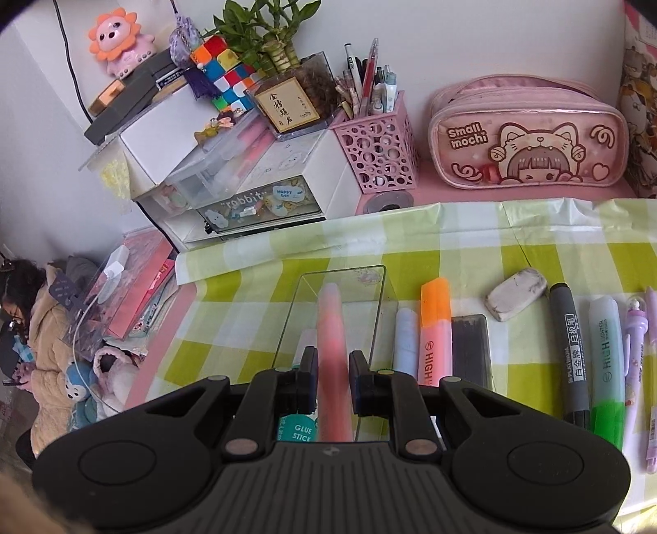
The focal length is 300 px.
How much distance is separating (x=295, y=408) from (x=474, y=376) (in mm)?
135

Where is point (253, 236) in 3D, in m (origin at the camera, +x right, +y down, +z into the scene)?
(-0.078, -0.049, 0.302)

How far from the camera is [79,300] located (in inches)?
19.70

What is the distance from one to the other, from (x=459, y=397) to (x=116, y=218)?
80.0 cm

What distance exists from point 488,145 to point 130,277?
23.38 inches

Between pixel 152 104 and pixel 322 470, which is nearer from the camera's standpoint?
pixel 322 470

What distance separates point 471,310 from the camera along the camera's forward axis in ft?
0.70

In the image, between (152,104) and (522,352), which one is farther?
(152,104)

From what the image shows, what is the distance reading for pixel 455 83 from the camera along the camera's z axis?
0.866 ft

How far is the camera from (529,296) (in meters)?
0.19

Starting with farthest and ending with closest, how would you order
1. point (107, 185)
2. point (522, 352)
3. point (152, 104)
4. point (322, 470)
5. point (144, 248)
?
point (144, 248), point (107, 185), point (152, 104), point (522, 352), point (322, 470)

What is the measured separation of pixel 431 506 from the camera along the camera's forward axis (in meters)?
0.04

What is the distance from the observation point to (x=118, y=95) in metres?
0.21

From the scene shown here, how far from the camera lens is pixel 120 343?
52.0 cm

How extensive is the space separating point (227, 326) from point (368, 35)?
0.35 m

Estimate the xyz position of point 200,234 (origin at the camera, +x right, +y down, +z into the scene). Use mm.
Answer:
(-168, -66, 368)

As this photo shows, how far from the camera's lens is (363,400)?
0.09m

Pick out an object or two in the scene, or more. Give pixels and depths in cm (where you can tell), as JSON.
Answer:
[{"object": "green-and-white checked cloth", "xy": [534, 230], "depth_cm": 22.4}, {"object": "pink highlighter", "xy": [331, 341], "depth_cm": 14.4}, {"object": "pink pen holder", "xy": [380, 152], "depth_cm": 30.6}, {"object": "green highlighter", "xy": [608, 357]}, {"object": "worn eraser", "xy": [515, 294], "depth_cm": 19.4}, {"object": "pale stick", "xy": [405, 341], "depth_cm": 21.0}]
